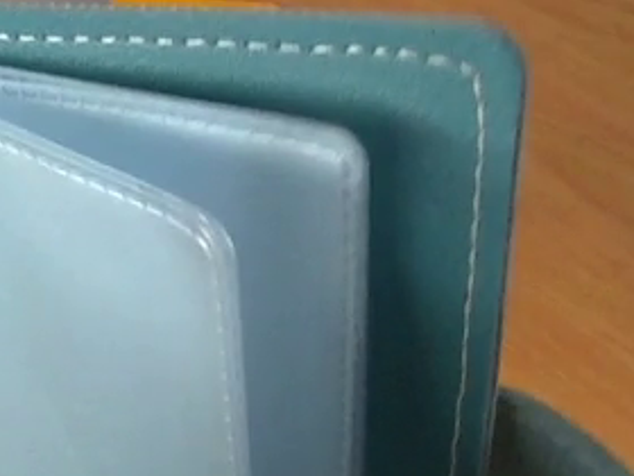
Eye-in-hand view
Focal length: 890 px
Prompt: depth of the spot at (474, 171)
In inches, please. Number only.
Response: 3.1

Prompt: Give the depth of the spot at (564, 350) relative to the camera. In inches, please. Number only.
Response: 18.8

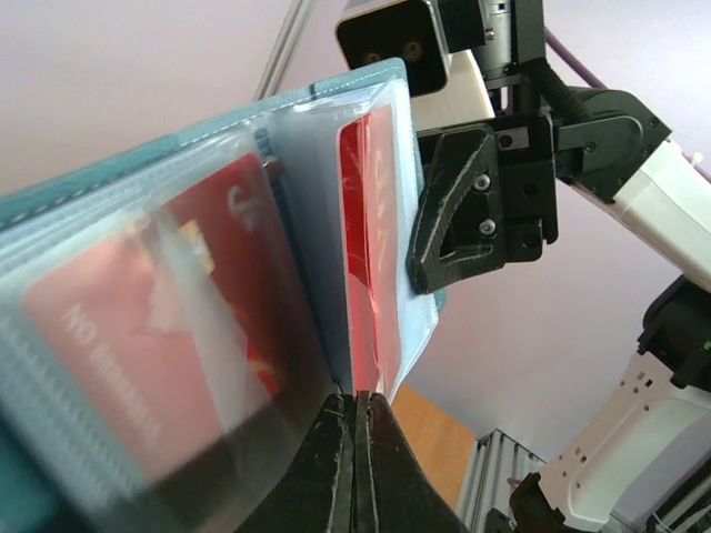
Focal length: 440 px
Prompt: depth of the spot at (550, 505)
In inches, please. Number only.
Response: 18.2

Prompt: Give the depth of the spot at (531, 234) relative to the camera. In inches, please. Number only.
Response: 7.9

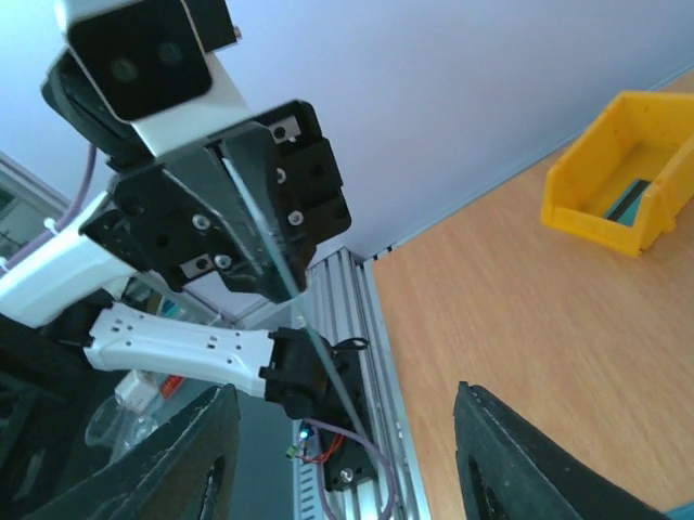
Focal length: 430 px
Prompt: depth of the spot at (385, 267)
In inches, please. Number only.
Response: 27.6

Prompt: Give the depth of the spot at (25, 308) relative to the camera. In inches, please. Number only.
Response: 15.3

